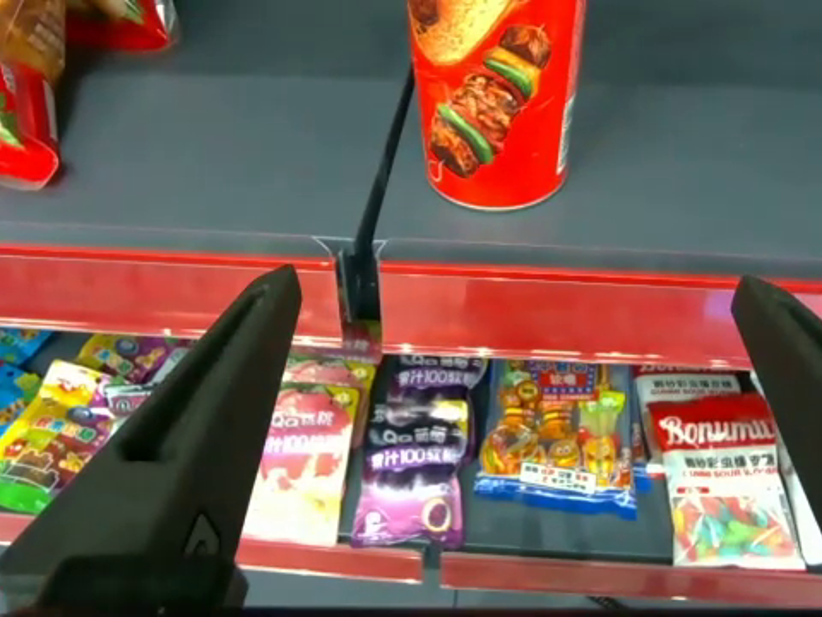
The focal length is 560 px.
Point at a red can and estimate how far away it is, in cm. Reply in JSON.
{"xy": [497, 48], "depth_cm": 18.8}
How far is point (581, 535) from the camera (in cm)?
54.6
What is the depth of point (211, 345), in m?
0.10
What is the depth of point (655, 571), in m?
0.54
